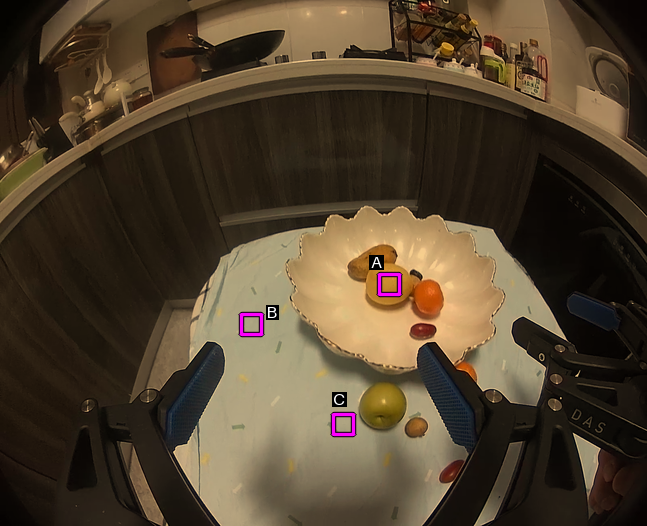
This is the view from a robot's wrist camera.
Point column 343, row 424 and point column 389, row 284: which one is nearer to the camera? point column 343, row 424
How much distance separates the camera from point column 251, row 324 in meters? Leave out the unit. 0.324
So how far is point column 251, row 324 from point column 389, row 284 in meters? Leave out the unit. 0.189
